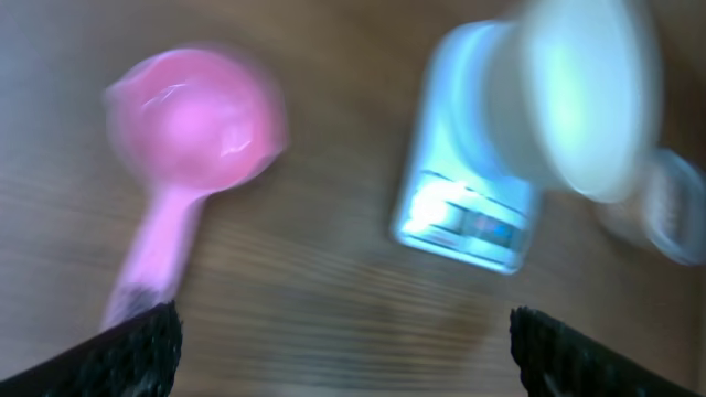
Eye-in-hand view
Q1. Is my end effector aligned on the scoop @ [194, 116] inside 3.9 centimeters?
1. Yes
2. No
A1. 2

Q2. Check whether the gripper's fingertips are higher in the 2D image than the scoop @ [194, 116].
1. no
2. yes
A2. 1

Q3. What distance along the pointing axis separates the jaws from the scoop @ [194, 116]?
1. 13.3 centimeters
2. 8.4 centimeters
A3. 1

